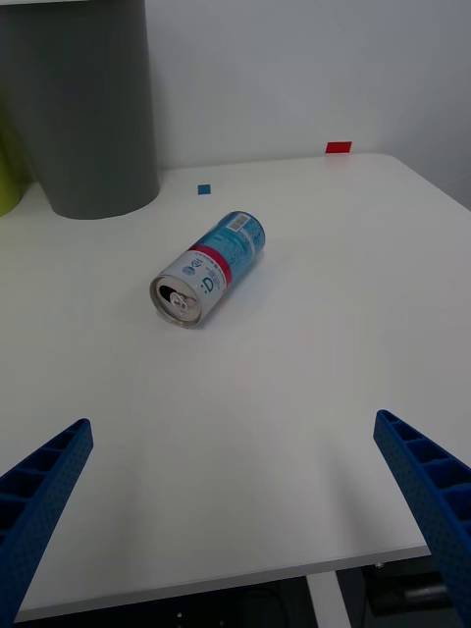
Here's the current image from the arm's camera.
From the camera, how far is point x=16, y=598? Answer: It's about 8.8cm away.
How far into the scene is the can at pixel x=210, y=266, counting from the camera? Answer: I'd say 32.8cm.
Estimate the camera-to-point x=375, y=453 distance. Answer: 23.7cm from the camera.
